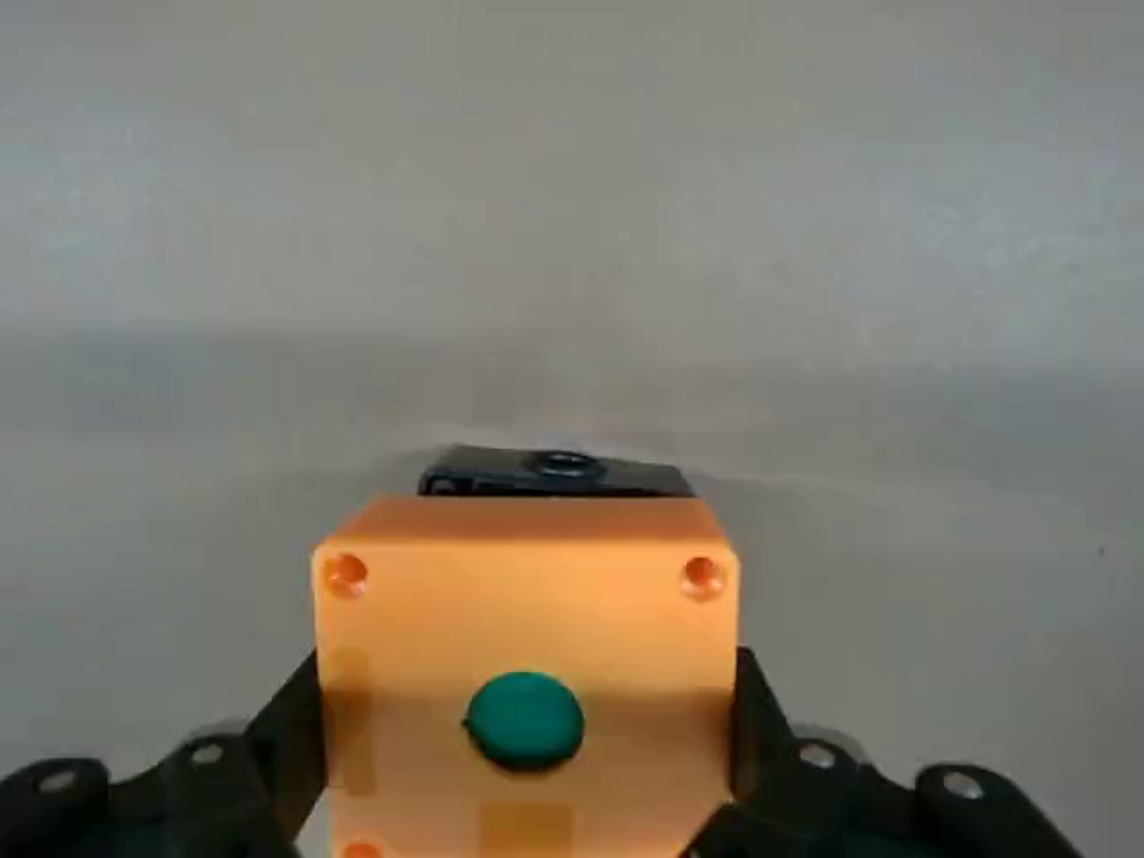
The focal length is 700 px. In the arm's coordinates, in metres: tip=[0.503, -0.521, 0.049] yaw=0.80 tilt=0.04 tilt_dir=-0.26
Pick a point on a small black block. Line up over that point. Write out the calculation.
Small black block: at (556, 472)
Going straight down, the gripper lands at: (538, 663)
Gap right in the picture ≈ 0.003 m
Gap up in the picture ≈ 0.037 m
Picture right, in the arm's axes = (cos(yaw), sin(yaw)) = (cos(0.80), sin(0.80)) = (0.697, 0.717)
Picture up, in the arm's axes = (-sin(yaw), cos(yaw)) = (-0.717, 0.697)
Move = gap right * picture right + gap up * picture up = 0.003 * (0.697, 0.717) + 0.037 * (-0.717, 0.697) = (-0.024, 0.028) m
Target = tip + move = (0.503, -0.521) + (-0.024, 0.028) = (0.479, -0.493) m
Distance to move = sqrt((-0.024)^2 + 0.028^2) = 0.037 m
Lined up already (within 0.02 m)? 0.037 >= 0.02, so no
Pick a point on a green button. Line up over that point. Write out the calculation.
Green button: at (522, 721)
Going straight down, the gripper lands at: (538, 663)
Gap right in the picture ≈ -0.001 m
Gap up in the picture ≈ 0.006 m (measured parallel to the ground, though from here the point appears below the landing spot)
Picture right, in the arm's axes = (cos(yaw), sin(yaw)) = (cos(0.80), sin(0.80)) = (0.697, 0.717)
Picture up, in the arm's axes = (-sin(yaw), cos(yaw)) = (-0.717, 0.697)
Move = gap right * picture right + gap up * picture up = -0.001 * (0.697, 0.717) + 0.006 * (-0.717, 0.697) = (-0.005, 0.003) m
Target = tip + move = (0.503, -0.521) + (-0.005, 0.003) = (0.498, -0.518) m
Distance to move = sqrt((-0.005)^2 + 0.003^2) = 0.006 m
Lined up already (within 0.02 m)? 0.006 < 0.02, so yes
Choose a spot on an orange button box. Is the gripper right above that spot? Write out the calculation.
Orange button box: at (522, 599)
Going straight down, the gripper lands at: (538, 663)
Gap right in the picture ≈ -0.001 m
Gap up in the picture ≈ 0.028 m
Picture right, in the arm's axes = (cos(yaw), sin(yaw)) = (cos(0.80), sin(0.80)) = (0.697, 0.717)
Picture up, in the arm's axes = (-sin(yaw), cos(yaw)) = (-0.717, 0.697)
Move = gap right * picture right + gap up * picture up = -0.001 * (0.697, 0.717) + 0.028 * (-0.717, 0.697) = (-0.021, 0.019) m
Target = tip + move = (0.503, -0.521) + (-0.021, 0.019) = (0.482, -0.502) m
Distance to move = sqrt((-0.021)^2 + 0.019^2) = 0.028 m
Lined up (within 0.02 m)? 0.028 >= 0.02, so no
